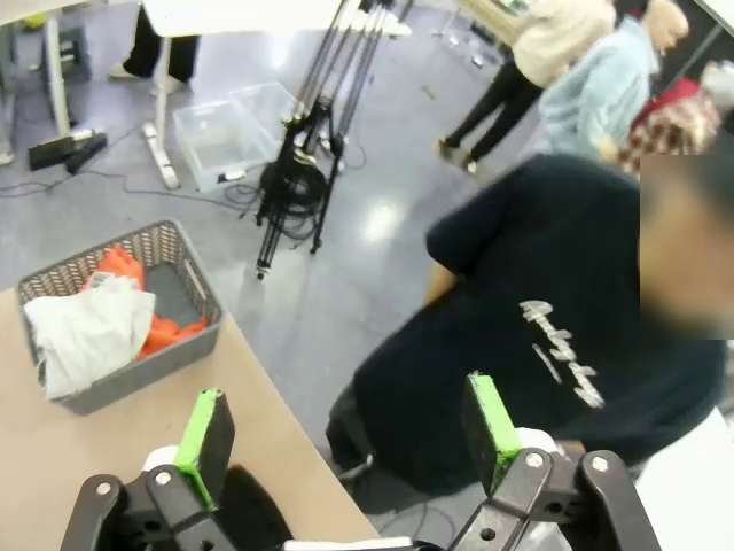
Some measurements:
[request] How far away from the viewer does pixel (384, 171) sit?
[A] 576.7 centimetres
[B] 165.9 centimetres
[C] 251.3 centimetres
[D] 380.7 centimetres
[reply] C
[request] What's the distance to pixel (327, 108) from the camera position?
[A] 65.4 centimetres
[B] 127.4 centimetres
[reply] B
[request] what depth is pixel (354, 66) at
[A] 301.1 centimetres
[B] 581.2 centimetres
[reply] A
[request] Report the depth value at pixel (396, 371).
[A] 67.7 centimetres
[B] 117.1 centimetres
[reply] A
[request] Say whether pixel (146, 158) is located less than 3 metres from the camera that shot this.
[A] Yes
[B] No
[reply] A
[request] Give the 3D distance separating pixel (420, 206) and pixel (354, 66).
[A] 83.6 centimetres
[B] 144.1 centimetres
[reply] B
